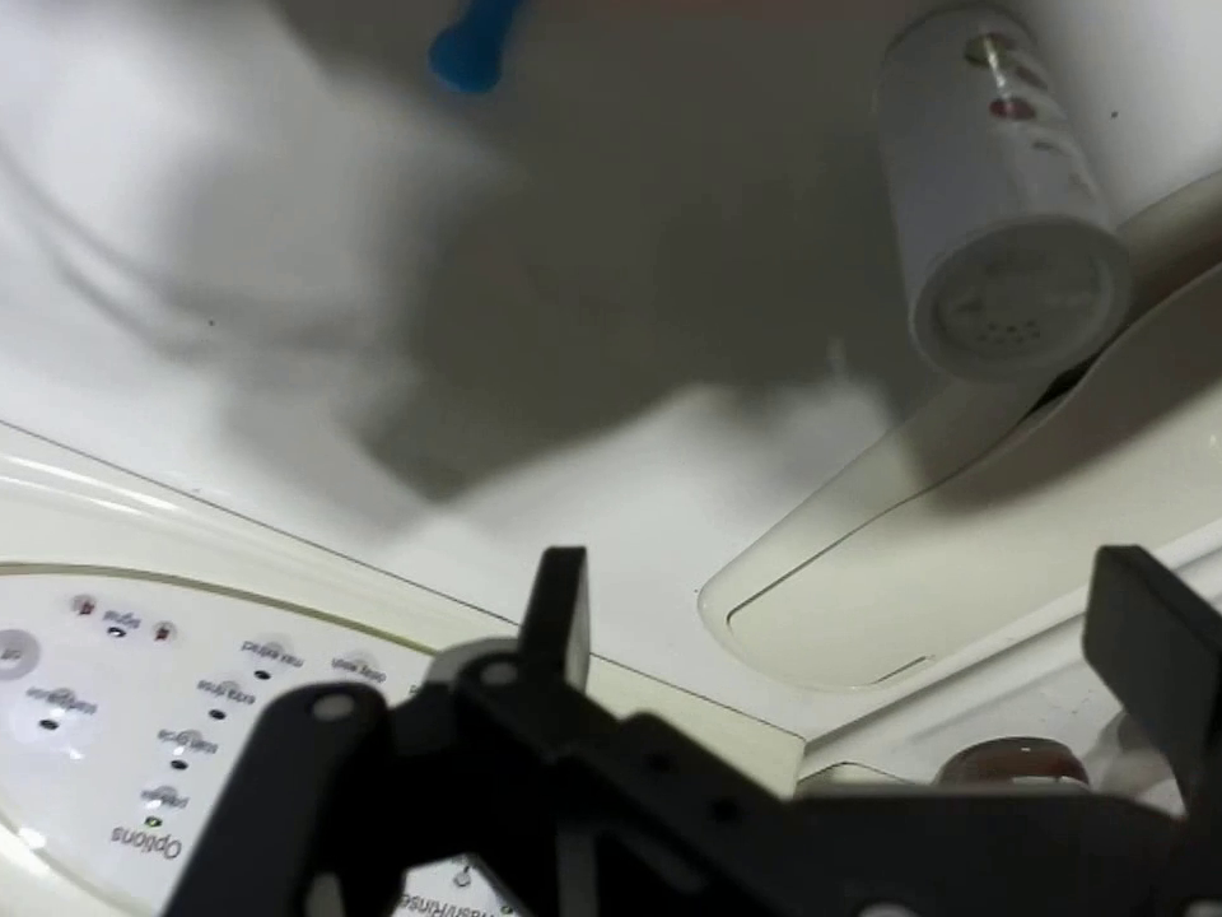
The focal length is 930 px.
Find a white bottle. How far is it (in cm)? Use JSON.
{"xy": [985, 166], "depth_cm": 18.5}
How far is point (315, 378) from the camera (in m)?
0.328
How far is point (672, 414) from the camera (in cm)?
33.2
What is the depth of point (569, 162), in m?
0.259
